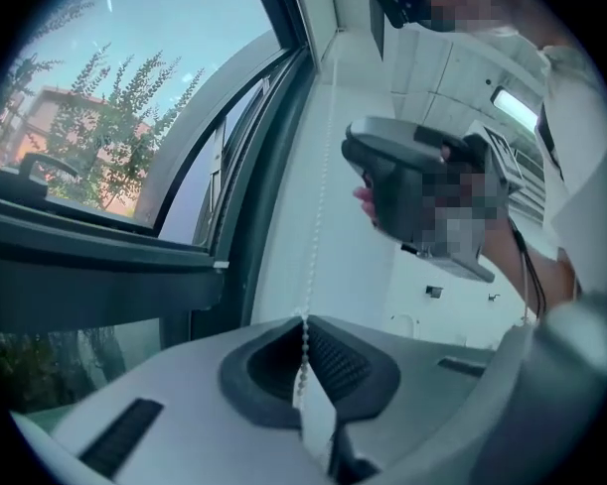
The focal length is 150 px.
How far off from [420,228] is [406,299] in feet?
6.085

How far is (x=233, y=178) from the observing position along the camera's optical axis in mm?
233

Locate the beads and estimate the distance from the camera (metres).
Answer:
(315, 230), 0.265 metres

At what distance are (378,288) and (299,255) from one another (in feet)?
0.478

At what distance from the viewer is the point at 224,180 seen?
23.3 centimetres

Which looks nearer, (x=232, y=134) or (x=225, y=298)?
(x=225, y=298)

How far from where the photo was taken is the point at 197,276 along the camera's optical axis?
196mm

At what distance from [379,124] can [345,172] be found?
0.574 ft

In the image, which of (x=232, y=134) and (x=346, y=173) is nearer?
(x=346, y=173)

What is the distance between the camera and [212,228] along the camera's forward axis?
0.221 metres

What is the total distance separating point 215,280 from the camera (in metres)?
0.234

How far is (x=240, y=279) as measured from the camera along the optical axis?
24.5 centimetres

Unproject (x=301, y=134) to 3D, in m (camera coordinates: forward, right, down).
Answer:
(0.310, -0.005, -0.257)

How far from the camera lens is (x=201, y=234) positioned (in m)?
0.277

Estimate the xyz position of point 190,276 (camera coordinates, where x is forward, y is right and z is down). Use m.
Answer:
(0.184, -0.164, 0.049)

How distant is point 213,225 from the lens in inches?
8.76

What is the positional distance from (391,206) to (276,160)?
234mm

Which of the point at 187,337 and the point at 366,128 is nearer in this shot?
the point at 366,128
